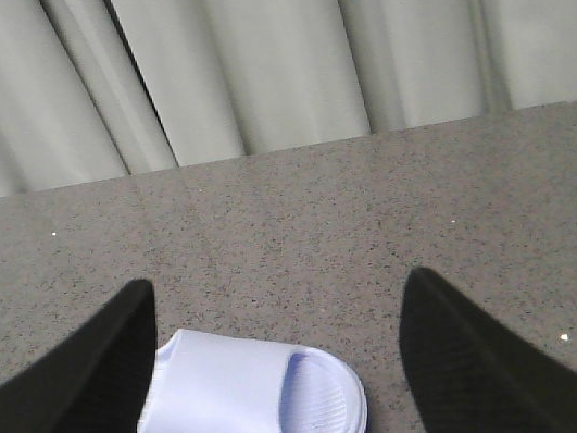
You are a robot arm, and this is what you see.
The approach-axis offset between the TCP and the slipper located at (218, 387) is 15.6 cm.
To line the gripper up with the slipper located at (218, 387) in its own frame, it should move 3.5 cm left and 16.6 cm down.
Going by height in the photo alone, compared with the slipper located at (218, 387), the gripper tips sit higher.
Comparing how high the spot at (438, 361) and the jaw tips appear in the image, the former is lower.
